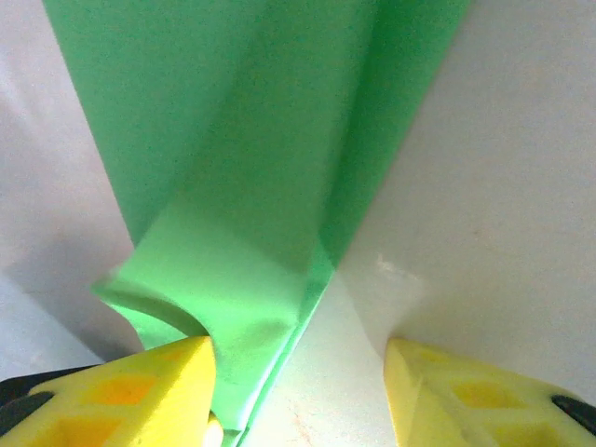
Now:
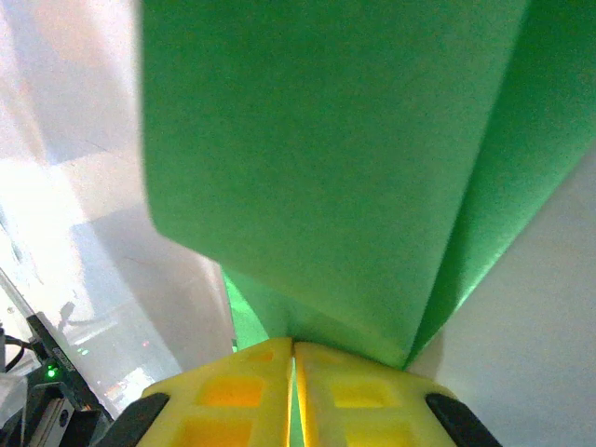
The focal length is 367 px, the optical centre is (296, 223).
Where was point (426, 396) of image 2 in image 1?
on the gripper
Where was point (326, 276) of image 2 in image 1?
[207, 243]
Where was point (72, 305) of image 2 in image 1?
out of view
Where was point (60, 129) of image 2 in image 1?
out of view
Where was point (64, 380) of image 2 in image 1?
out of view
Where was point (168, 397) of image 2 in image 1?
on the gripper
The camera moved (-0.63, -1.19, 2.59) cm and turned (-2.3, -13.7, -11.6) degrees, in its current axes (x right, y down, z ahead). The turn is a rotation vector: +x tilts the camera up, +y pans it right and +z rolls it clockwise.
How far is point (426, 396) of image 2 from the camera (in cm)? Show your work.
Same point in image 1: it moves with the camera, so can't triangulate
Depth by eye: about 6.3 cm
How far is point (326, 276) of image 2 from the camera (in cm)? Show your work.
Same point in image 1: (207, 243)
Lens distortion: small
Corrected for the turn = (207, 243) rotated by (2.3, 13.7, 11.6) degrees = (295, 219)
Disparity in y = 219 - 276 = -57 px
Pixels from centre = 219 - 223 = -4 px
Depth = (focal length * move down - pixels from centre * move ahead) / disparity = (367 * (-1.19) - (-4) * 2.59) / (-57) = (-436.73 - (-10.36)) / (-57) = -426.37 / (-57) = 7.5 cm
